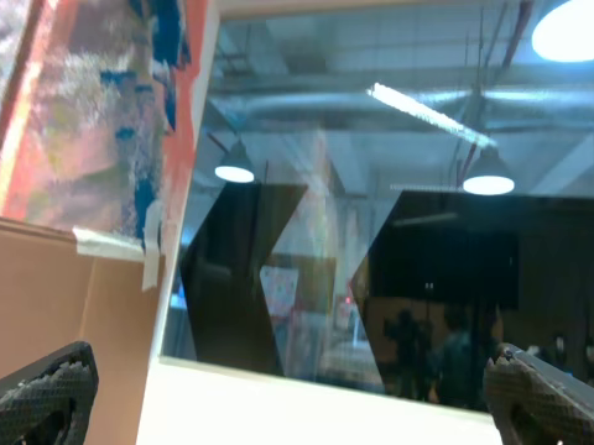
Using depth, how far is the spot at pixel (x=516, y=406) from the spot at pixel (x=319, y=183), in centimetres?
Roughly 81.4 cm in a straight line.
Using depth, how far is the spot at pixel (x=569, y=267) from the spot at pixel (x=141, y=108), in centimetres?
Roughly 87.7 cm in a straight line.
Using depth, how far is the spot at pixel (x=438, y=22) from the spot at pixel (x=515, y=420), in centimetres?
Roughly 95.9 cm in a straight line.
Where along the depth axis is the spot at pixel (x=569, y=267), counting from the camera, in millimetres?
About 748 mm from the camera.
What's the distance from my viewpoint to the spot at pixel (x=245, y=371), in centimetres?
About 85.8 cm.
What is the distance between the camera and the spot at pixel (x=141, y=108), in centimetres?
Around 79.8 cm.
